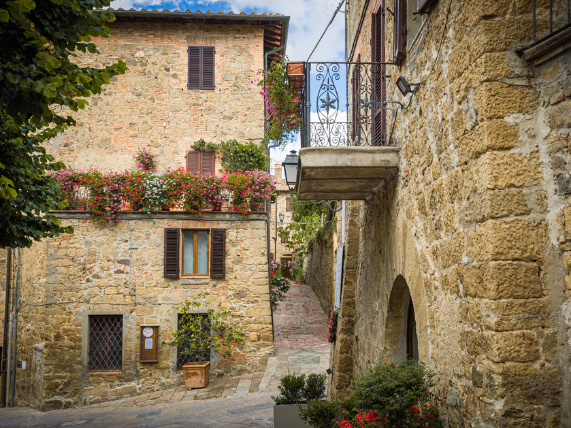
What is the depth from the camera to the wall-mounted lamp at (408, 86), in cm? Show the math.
Edges: (395, 82), (416, 91)
Physical size across the view ≈ 19.1 cm
Size in the image = sqrt((416 - 395)^2 + (91 - 82)^2) = 23 px
Focal length ≈ 490 px
Depth = focal length * physical size / size in the image = 490 * 19.1 / 23 = 406.9 cm
